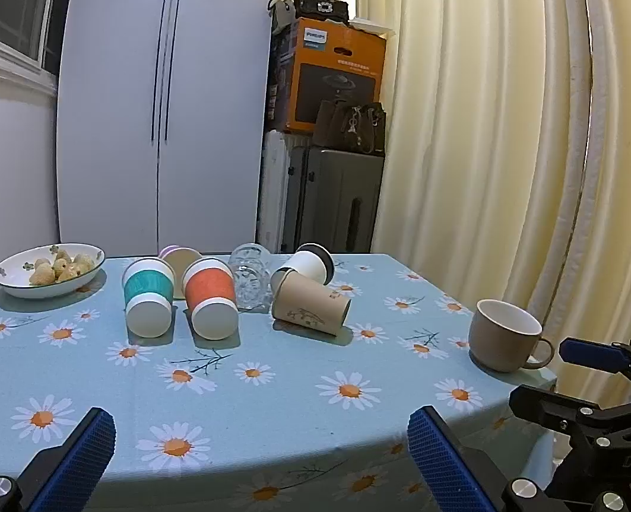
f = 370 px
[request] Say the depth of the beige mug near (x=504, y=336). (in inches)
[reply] 16 inches
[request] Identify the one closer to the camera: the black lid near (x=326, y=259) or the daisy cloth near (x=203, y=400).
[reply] the daisy cloth
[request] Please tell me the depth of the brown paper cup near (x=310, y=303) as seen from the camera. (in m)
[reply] 0.45 meters
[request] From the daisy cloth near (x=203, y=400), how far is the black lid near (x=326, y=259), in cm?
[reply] 31 centimeters
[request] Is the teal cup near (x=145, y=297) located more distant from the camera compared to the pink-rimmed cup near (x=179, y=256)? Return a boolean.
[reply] false
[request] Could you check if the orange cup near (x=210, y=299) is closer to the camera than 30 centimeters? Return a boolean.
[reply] false
